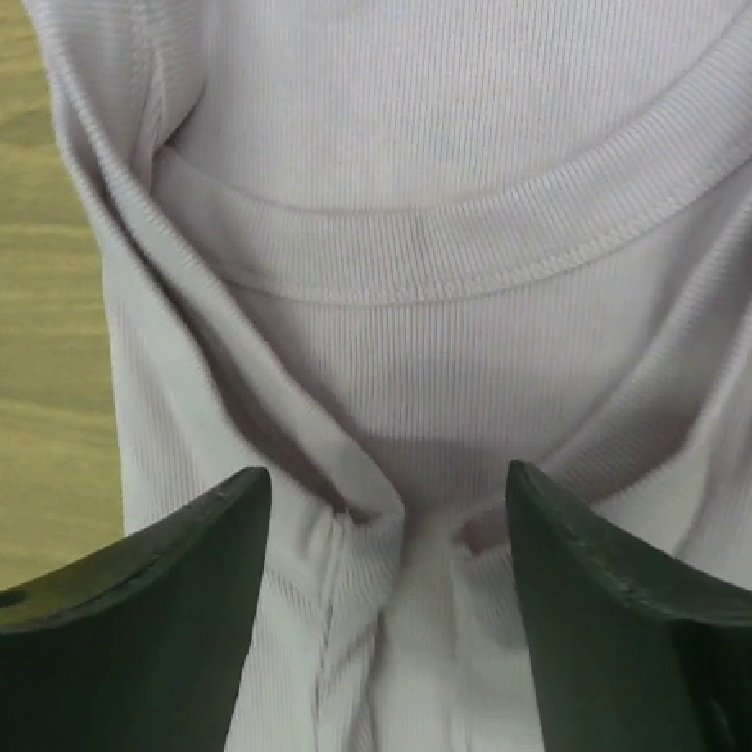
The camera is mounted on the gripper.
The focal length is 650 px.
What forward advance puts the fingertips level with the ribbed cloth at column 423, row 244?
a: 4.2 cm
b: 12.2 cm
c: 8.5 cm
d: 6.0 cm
d
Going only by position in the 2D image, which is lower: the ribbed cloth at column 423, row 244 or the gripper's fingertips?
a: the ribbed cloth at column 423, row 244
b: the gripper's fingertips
b
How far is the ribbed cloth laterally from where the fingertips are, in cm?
Right: 0.9 cm
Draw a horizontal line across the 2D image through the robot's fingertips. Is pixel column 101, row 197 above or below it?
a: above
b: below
a
